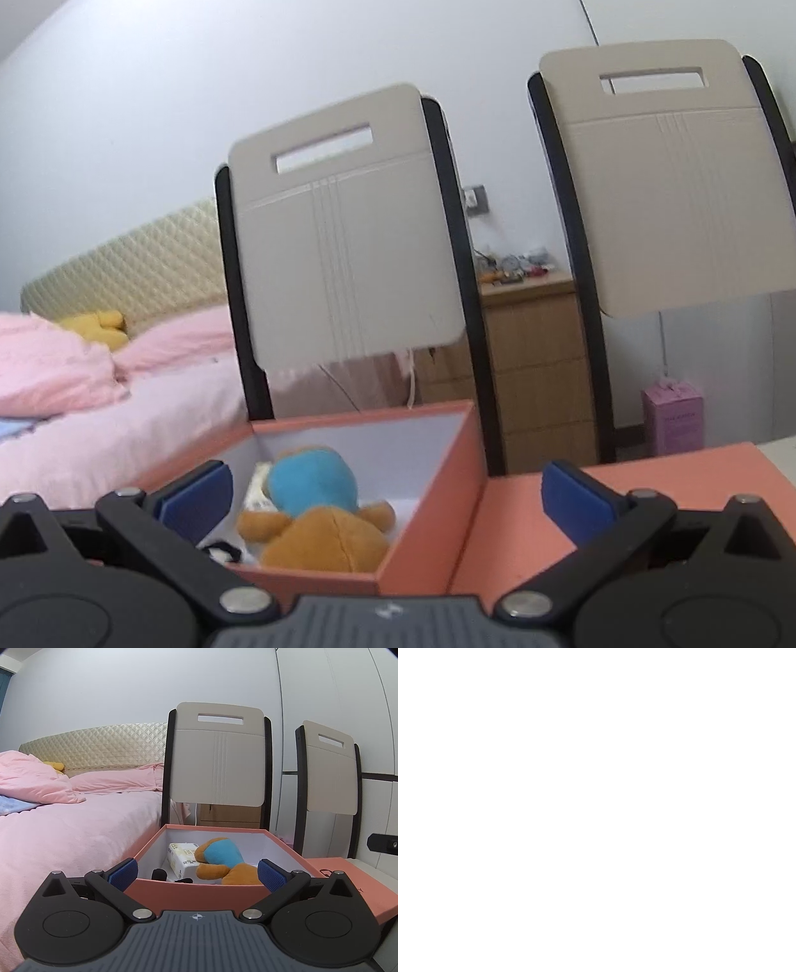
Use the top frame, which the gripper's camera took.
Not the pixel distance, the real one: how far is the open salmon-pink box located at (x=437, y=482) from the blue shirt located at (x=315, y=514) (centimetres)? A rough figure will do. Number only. 11
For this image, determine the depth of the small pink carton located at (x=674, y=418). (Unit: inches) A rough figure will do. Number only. 40
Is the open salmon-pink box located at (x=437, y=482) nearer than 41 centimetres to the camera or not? yes
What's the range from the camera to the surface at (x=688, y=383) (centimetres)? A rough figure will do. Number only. 111
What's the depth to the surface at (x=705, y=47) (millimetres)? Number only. 446
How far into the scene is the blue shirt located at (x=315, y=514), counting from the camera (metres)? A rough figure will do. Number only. 0.36
